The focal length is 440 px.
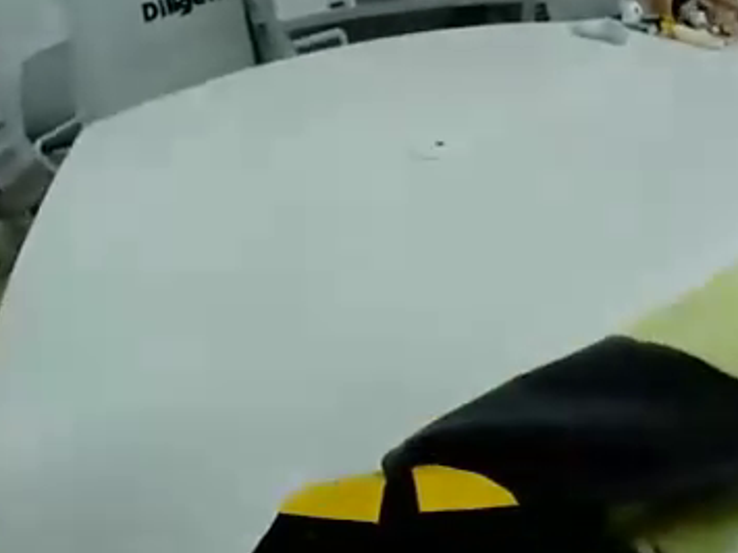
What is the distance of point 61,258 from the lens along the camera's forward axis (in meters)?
0.371

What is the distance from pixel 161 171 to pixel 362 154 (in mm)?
251

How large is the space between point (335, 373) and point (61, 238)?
0.377 meters

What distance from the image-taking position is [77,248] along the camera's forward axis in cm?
38.2

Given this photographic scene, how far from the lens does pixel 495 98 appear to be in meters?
0.539

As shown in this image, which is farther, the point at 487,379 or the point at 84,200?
the point at 84,200

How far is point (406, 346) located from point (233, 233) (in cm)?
18.9

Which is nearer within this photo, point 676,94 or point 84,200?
point 84,200

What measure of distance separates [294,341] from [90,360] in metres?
0.153

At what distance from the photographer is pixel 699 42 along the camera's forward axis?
0.913 metres

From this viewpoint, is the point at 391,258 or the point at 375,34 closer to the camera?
the point at 391,258

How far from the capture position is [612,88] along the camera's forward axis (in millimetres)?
569

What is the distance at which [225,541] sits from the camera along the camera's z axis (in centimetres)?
17.0

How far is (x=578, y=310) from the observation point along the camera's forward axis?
0.250m

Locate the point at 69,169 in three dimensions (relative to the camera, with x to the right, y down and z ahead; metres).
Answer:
(-0.482, -0.169, 0.576)

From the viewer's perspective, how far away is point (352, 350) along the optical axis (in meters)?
0.251

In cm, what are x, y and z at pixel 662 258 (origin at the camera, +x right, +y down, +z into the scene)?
(21.7, -1.2, 27.5)

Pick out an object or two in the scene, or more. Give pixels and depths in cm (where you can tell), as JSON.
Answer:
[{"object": "garment", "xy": [684, 414]}, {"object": "counter", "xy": [331, 250], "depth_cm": 32.4}]
